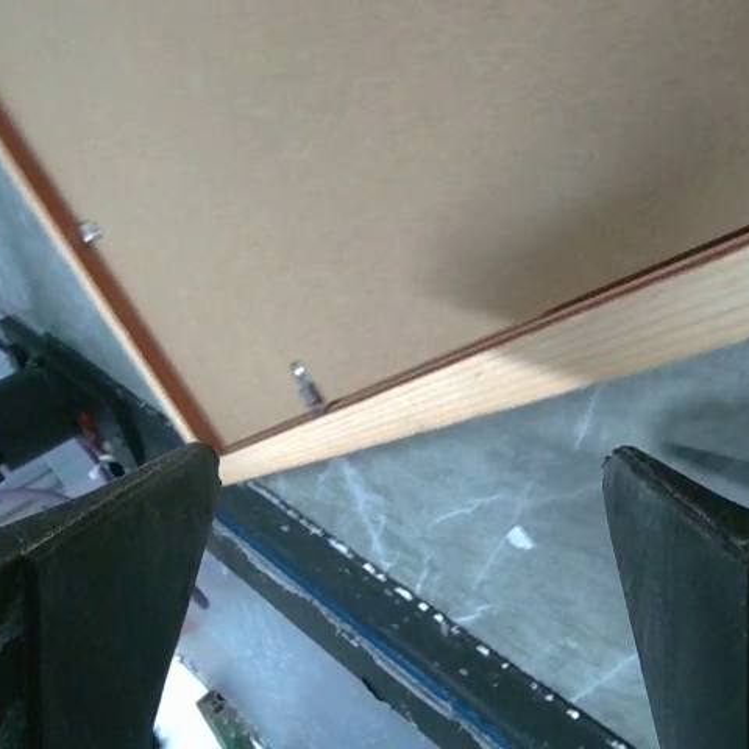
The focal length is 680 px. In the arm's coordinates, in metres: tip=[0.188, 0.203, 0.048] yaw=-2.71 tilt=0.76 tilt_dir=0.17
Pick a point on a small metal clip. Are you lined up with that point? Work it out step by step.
Small metal clip: at (311, 398)
Where the gripper would land if it went straight down: (495, 391)
Offset right in the picture: about -0.087 m
Offset up in the picture: about -0.057 m
Picture right, in the arm's axes = (cos(yaw), sin(yaw)) = (cos(-2.71), sin(-2.71)) = (-0.908, -0.418)
Picture up, in the arm's axes = (-sin(yaw), cos(yaw)) = (0.418, -0.908)
Move = offset right * picture right + offset up * picture up = -0.087 * (-0.908, -0.418) + (-0.057) * (0.418, -0.908) = (0.055, 0.088) m
Target = tip + move = (0.188, 0.203) + (0.055, 0.088) = (0.243, 0.291) m
Distance to move = sqrt(0.055^2 + 0.088^2) = 0.104 m
Lined up (within 0.02 m)? 0.104 >= 0.02, so no
